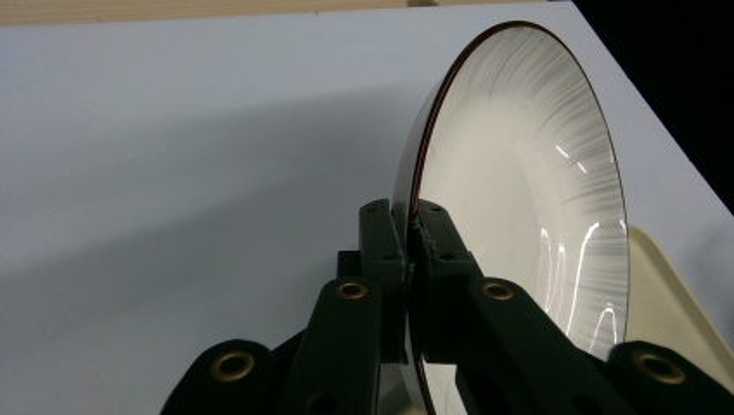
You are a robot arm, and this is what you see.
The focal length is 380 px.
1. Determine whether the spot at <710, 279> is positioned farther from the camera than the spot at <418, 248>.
yes
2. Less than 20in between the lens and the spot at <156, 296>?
yes
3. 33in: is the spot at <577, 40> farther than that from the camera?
no
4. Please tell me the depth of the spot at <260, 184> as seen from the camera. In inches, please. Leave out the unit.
8.2
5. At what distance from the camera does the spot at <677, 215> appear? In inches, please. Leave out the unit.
15.6
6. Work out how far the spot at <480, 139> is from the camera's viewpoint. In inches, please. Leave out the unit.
7.1
